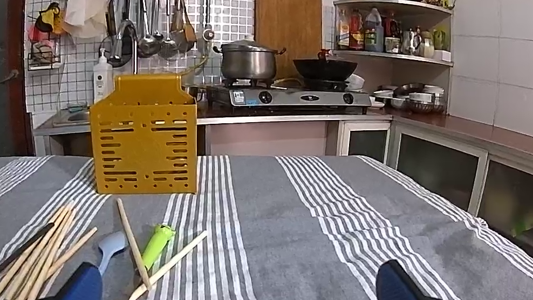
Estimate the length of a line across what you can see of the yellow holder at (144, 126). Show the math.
Actual size ≈ 15.0 cm
Edges: (91, 134), (196, 134)
Size in pixels = 196 - 91 = 105 px
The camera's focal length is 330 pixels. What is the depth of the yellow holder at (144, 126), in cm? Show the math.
Depth = focal length × actual size / size in pixels = 330 × 15.0 / 105 = 47.1 cm
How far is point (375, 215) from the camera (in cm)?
38.6
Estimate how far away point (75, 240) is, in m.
0.327
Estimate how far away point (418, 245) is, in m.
0.313
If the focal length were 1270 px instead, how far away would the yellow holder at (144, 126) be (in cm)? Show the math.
Depth = focal length × actual size / size in pixels = 1270 × 15.0 / 105 = 181.4 cm
